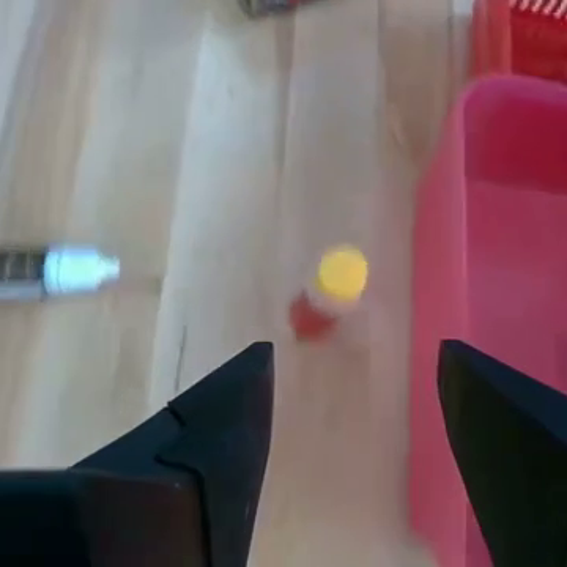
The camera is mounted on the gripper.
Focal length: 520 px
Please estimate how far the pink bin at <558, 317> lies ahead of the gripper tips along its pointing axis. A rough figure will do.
12 centimetres
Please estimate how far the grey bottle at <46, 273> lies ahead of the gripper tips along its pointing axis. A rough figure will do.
8 centimetres
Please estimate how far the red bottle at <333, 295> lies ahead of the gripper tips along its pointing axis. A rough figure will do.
5 centimetres
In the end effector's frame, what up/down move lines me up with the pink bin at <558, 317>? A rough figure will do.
down by 4 centimetres
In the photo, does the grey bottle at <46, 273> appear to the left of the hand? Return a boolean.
true
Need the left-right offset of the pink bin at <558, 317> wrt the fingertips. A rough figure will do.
right by 10 centimetres
